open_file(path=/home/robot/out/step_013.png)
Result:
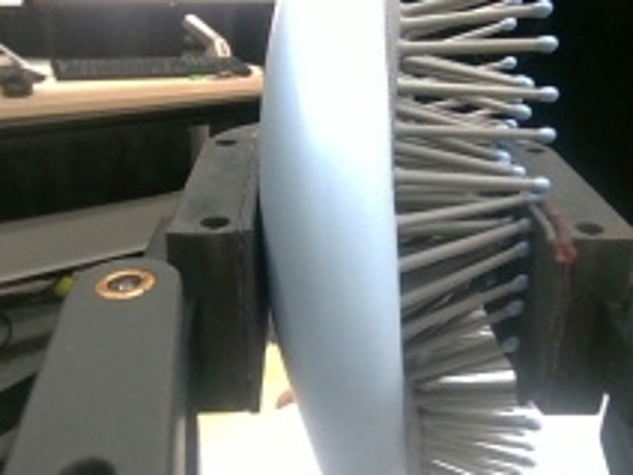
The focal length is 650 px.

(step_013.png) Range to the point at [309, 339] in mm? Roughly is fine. 84 mm or so.
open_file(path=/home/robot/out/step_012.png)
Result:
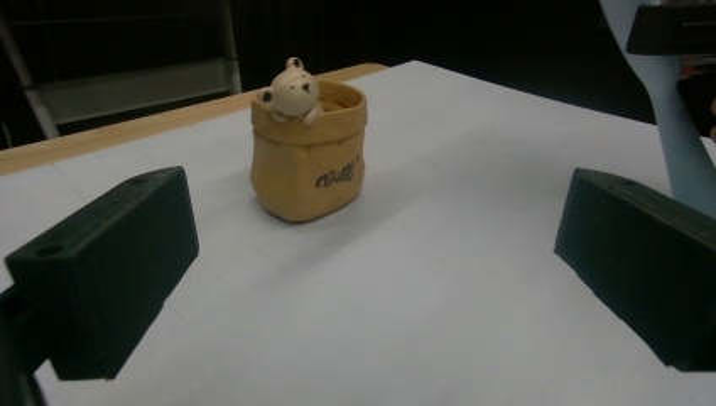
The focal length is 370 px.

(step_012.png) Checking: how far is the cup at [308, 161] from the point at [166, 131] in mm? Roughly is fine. Looks like 212 mm.
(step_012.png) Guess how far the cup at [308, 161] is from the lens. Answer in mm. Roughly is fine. Roughly 230 mm.
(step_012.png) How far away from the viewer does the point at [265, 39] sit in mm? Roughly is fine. About 2072 mm.
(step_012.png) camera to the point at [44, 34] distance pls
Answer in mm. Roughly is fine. I'd estimate 1254 mm.
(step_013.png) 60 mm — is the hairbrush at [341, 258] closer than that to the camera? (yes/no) no
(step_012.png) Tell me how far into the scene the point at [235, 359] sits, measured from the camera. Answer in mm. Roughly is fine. Roughly 172 mm.
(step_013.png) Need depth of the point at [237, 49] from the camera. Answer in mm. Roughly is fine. I'd estimate 1896 mm.
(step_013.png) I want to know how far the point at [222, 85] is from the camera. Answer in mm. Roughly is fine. Maybe 1397 mm.
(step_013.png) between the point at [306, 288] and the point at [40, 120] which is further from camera the point at [40, 120]
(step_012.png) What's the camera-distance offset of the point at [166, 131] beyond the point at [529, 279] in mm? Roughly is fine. The point at [166, 131] sits 137 mm further back.
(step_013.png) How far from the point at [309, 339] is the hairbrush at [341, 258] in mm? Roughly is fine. My estimate is 12 mm.
